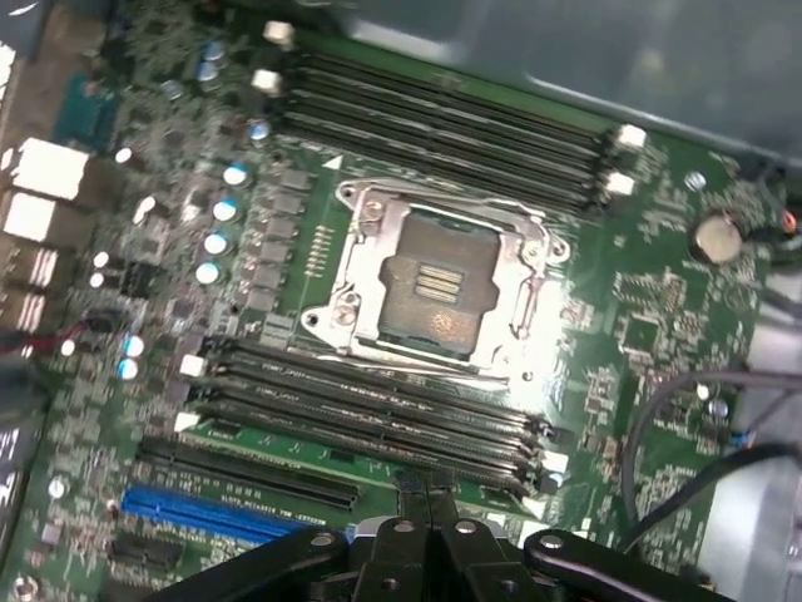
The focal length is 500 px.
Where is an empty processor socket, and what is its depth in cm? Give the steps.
Pixel: (432, 282)
Endpoints: (340, 261), (535, 303)
Span in pixels = sqrt((535 - 340)^2 + (303 - 261)^2) = 199 px
Actual span ≈ 8.4 cm
Distance from the camera = focal length * actual span / span in pixels = 500 * 8.4 / 199 = 21.1 cm
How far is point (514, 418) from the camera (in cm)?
20.9
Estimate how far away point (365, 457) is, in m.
0.202
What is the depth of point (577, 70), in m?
0.194
